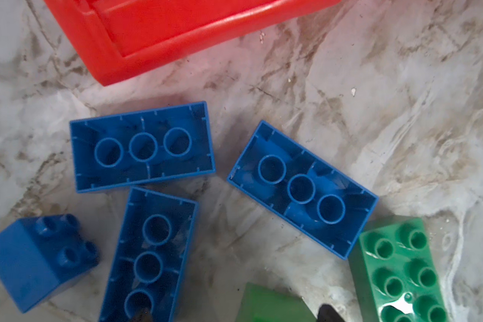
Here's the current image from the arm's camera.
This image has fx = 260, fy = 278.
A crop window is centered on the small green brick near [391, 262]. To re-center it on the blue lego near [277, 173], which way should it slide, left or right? left
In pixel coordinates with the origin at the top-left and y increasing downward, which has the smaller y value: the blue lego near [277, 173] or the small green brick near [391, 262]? the blue lego
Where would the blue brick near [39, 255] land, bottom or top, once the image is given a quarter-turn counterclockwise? bottom
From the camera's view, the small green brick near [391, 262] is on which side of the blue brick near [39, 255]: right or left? right
